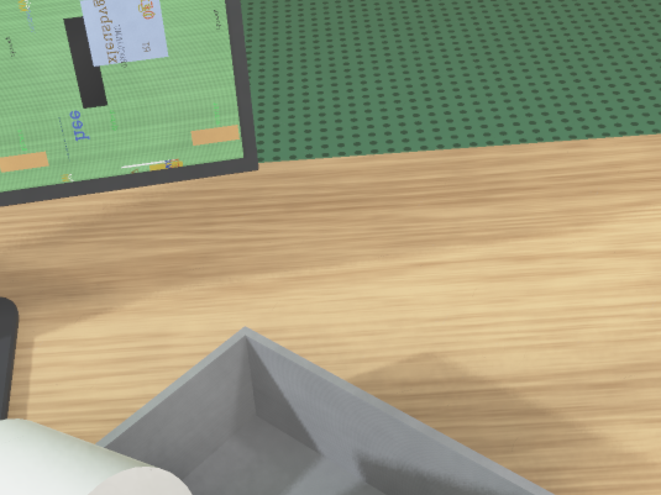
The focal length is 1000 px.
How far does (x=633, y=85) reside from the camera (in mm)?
2268

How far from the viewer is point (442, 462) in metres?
0.55

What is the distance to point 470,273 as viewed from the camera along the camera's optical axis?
2.550 ft

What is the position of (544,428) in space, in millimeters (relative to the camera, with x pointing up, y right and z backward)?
(-116, 137, -647)

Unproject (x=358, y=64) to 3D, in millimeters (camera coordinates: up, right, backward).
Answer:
(447, 69, -2428)

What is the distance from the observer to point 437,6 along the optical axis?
2674 mm

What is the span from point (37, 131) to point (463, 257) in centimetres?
35.4

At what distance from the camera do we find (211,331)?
738mm

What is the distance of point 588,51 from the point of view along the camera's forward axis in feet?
7.93

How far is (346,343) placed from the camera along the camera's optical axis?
720 mm

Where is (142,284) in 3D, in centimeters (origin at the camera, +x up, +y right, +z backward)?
(-3.0, -14.9, -78.6)

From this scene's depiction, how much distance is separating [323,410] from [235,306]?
0.579 ft

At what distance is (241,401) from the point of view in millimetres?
644

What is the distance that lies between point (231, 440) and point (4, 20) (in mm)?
296

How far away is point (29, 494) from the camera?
1.366 feet
